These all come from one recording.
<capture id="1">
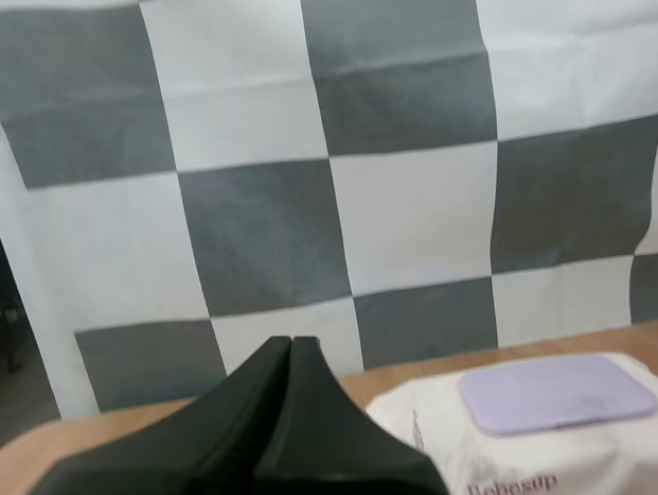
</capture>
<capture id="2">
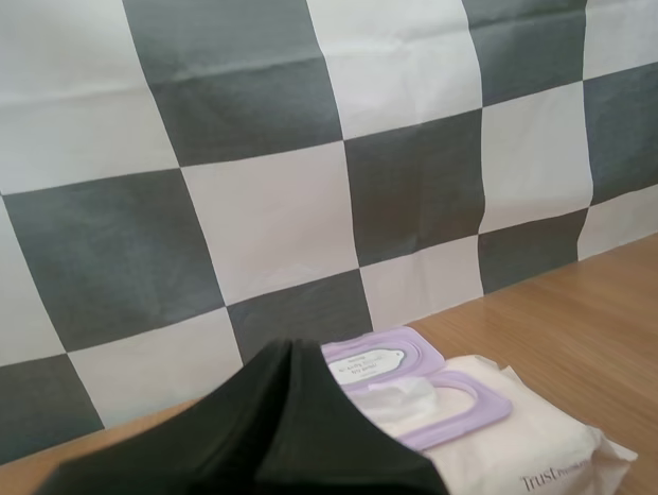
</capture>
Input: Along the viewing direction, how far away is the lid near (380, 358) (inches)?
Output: about 12.5 in
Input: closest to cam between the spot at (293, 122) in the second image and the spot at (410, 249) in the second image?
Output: the spot at (293, 122) in the second image
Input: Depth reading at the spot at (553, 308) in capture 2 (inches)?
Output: about 18.3 in
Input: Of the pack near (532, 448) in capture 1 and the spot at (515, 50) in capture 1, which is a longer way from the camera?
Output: the spot at (515, 50) in capture 1
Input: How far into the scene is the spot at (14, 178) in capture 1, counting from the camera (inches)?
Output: about 16.0 in
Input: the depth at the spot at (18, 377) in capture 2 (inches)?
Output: about 15.7 in
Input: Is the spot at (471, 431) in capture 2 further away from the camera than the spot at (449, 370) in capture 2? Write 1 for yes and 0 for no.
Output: 0
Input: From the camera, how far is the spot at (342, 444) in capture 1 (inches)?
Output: about 2.4 in
